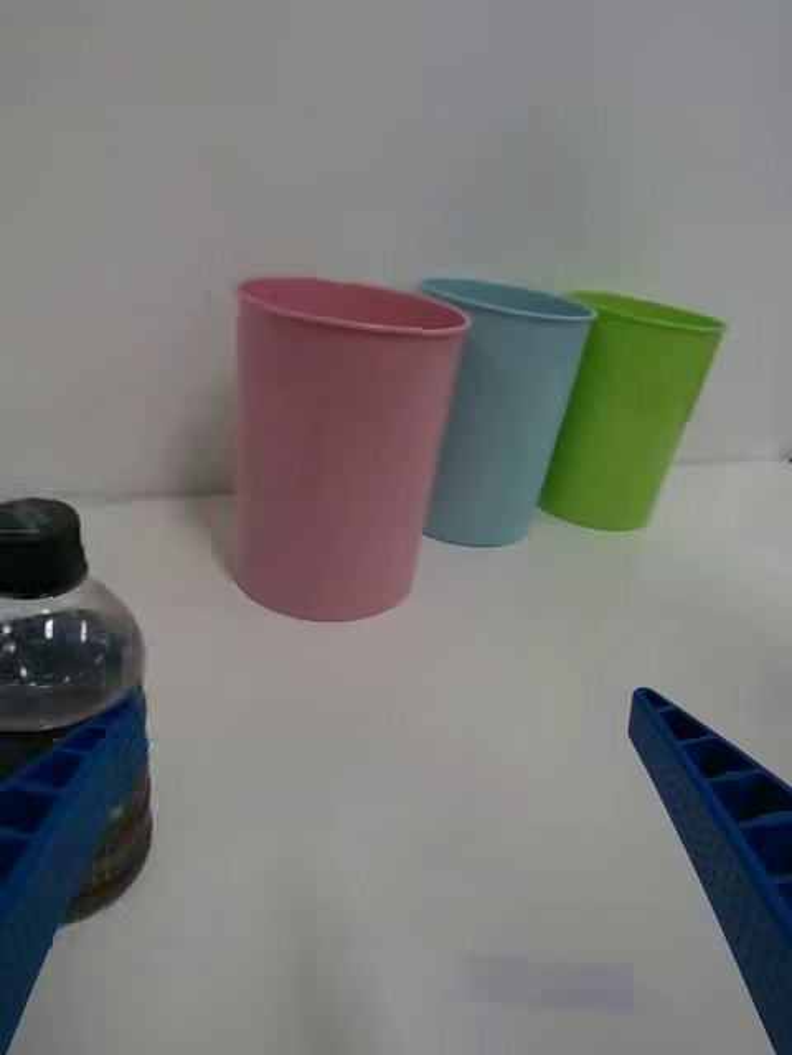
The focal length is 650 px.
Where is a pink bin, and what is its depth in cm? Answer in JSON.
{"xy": [340, 455], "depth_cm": 42.4}
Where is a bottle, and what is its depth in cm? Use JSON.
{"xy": [63, 651], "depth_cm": 22.0}
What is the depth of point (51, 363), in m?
0.532
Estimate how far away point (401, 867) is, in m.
0.314
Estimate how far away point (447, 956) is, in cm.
27.9
